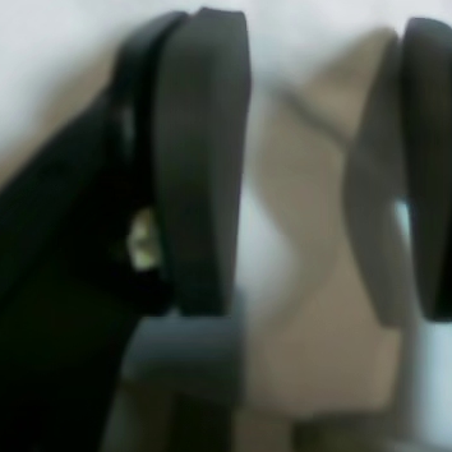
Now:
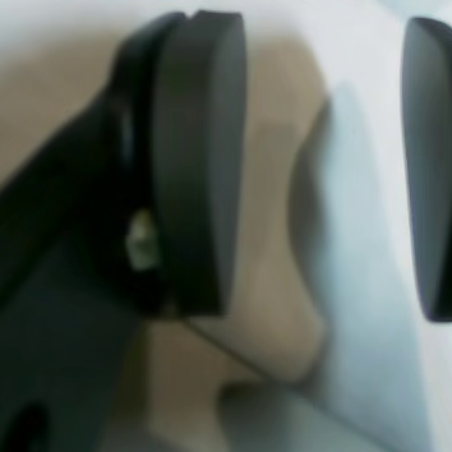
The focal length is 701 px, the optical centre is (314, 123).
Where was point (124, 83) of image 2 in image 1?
on the gripper
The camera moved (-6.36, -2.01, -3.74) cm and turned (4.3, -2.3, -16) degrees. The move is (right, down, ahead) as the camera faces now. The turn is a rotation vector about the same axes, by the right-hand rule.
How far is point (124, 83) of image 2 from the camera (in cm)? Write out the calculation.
Same point in image 1: it moves with the camera, so can't triangulate
Depth by eye ≈ 8.9 cm
